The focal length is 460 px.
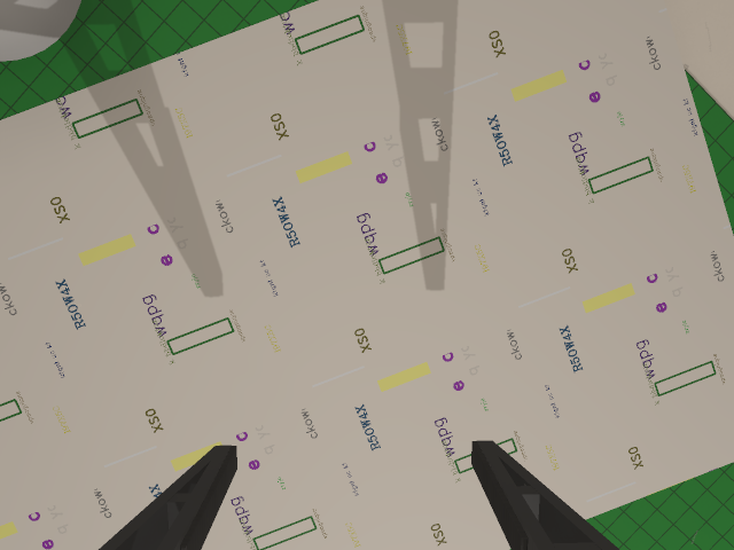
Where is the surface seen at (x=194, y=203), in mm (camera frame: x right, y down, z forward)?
(-59, -25, 160)

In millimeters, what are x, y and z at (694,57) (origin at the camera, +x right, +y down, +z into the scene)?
(117, -78, 166)

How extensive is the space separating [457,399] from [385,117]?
10.4 centimetres

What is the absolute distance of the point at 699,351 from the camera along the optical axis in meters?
0.172

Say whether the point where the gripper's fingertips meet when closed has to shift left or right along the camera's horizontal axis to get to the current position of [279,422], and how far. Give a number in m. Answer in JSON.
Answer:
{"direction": "left", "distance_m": 0.028}

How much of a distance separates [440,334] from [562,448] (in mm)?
64

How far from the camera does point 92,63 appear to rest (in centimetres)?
15.4

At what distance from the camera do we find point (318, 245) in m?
0.163

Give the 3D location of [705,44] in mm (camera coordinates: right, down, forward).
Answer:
(121, -82, 165)

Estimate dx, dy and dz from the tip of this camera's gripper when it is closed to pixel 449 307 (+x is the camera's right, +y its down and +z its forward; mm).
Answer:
(33, -40, 34)

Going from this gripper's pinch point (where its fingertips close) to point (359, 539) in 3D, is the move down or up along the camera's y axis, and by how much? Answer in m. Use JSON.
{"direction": "down", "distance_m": 0.048}

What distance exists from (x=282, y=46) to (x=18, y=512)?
19.0 cm

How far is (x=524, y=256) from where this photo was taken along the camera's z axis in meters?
0.166

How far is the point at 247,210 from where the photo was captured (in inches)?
6.32

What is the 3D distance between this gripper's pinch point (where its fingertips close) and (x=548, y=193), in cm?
11.0

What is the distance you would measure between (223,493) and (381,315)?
0.076 metres

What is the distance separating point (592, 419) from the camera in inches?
6.81

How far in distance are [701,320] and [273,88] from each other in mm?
175

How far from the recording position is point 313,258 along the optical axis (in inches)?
6.42

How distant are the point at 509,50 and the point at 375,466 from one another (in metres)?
0.156

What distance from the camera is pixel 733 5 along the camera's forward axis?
0.164 meters

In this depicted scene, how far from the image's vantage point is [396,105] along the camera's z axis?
160 mm
